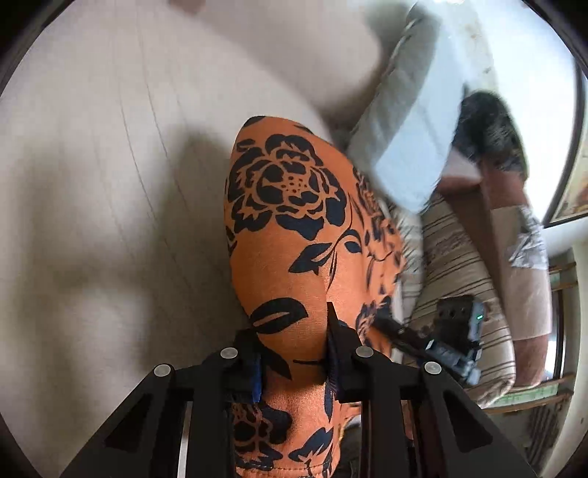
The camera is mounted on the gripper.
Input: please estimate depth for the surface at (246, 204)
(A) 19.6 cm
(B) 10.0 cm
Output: (B)
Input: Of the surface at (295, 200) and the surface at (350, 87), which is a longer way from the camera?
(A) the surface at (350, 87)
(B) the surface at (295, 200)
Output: (A)
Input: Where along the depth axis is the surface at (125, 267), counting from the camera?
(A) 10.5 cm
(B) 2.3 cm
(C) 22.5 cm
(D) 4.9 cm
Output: (A)
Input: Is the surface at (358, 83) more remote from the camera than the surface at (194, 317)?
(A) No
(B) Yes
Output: (B)
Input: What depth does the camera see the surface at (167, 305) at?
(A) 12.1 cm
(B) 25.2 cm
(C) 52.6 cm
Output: (A)
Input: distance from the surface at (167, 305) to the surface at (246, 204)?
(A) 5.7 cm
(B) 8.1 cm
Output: (B)
